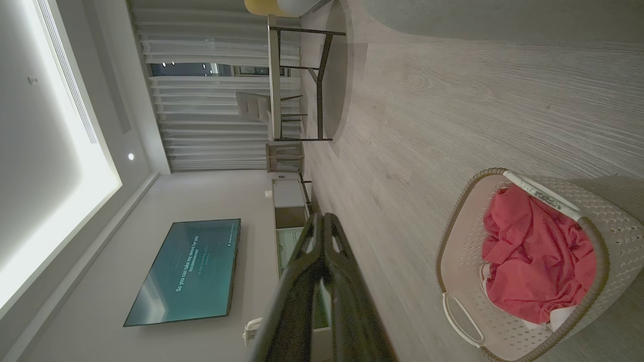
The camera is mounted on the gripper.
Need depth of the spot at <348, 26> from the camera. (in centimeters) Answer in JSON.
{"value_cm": 144.1}
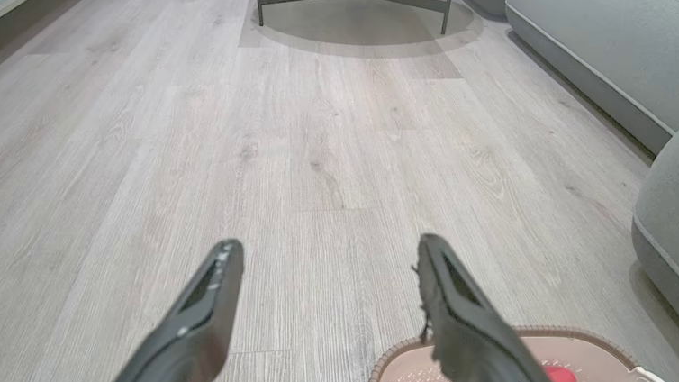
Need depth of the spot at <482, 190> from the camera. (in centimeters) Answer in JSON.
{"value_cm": 92.4}
